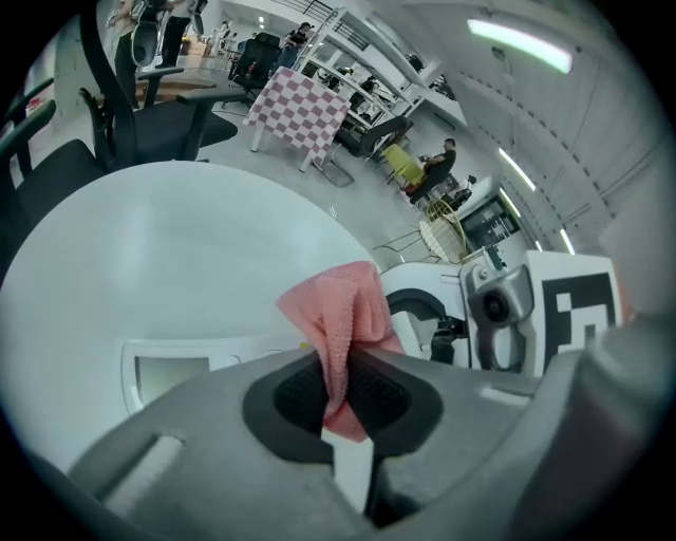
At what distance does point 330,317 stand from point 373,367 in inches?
1.42

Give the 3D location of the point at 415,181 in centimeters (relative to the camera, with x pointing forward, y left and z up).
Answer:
(296.2, -166.8, 183.5)

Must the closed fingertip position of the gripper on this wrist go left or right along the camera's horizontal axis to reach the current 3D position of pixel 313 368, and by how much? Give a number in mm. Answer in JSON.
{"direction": "left", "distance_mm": 21}

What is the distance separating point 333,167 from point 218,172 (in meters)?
2.20

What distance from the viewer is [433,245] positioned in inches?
48.84

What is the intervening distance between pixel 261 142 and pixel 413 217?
9.263ft

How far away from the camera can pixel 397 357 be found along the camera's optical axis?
0.240 feet

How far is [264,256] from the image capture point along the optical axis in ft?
0.49

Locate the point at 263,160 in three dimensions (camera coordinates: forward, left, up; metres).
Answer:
(1.247, 0.688, 1.001)

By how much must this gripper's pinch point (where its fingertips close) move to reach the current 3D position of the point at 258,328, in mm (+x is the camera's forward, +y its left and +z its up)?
(8, 72, 4)

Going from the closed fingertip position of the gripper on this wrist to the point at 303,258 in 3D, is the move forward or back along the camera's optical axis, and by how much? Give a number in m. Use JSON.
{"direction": "forward", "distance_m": 0.065}

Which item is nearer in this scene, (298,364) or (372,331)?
(298,364)

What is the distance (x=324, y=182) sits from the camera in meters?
1.66

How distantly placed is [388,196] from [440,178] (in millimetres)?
1241

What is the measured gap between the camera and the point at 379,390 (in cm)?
6.6

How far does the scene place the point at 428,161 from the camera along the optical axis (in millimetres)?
2638

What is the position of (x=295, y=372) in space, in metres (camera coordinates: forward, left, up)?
(0.065, 0.020, -0.049)

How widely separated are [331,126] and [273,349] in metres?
1.61

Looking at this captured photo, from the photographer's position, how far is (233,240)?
13.6 cm

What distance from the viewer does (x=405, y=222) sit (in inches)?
97.73

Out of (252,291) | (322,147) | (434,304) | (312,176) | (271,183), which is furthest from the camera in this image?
(312,176)

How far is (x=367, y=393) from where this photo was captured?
7.5cm

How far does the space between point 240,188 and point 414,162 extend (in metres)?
3.57

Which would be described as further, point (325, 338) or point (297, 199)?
point (297, 199)

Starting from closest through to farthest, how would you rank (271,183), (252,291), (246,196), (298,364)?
(298,364) < (252,291) < (246,196) < (271,183)

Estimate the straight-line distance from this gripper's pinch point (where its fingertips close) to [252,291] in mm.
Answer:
89
